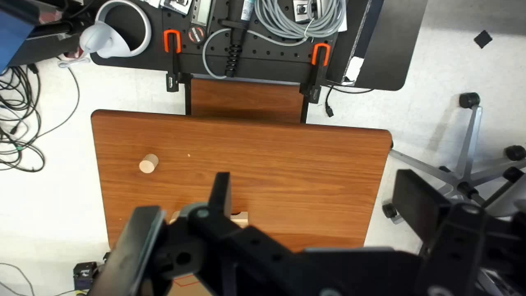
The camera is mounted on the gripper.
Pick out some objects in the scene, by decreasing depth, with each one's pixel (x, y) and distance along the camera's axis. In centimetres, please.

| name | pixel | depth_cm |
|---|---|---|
| black cable bundle | [14, 112] | 135.8 |
| office chair base | [515, 155] | 132.9 |
| wooden cylinder | [150, 161] | 58.4 |
| orange black clamp | [310, 90] | 54.9 |
| orange black clamp | [171, 40] | 53.3 |
| coiled gray cable | [269, 12] | 50.5 |

